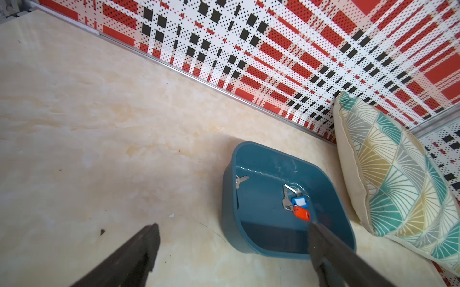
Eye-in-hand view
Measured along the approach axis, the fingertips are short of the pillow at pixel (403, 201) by 7.0 in.
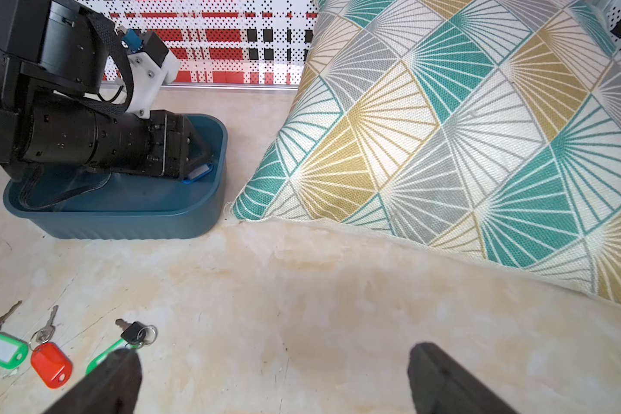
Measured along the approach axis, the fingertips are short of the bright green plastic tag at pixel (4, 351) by 5.1 in.
